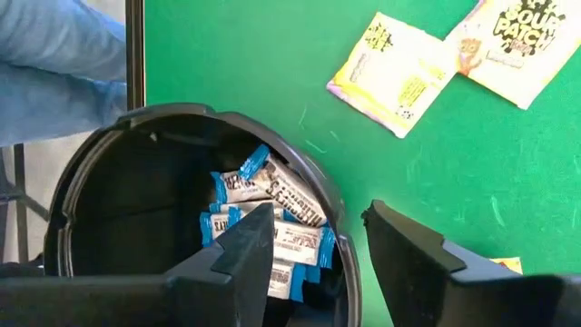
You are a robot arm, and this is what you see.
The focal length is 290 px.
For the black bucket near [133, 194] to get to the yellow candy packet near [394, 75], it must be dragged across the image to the right.
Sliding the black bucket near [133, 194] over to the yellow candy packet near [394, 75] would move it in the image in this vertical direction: up.
